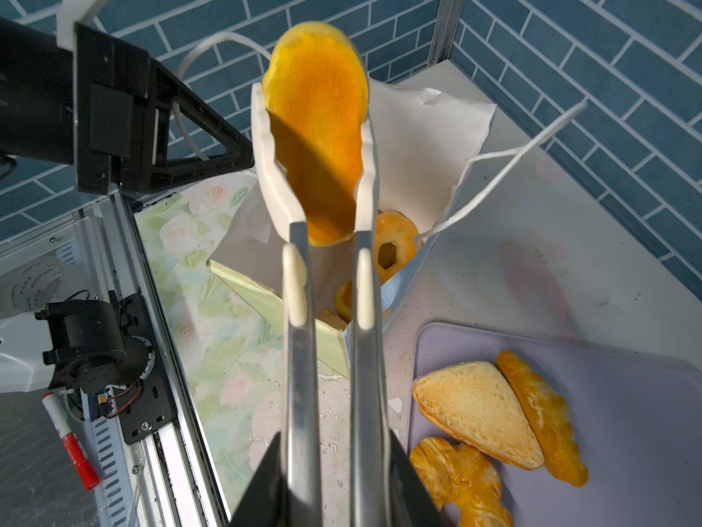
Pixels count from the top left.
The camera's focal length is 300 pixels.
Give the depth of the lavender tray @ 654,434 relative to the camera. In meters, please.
0.40

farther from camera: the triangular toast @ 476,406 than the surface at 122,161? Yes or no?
yes

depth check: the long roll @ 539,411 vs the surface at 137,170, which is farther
long roll @ 539,411

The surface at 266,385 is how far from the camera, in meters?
0.41

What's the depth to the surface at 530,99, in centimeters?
58

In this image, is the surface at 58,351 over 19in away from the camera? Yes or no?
no

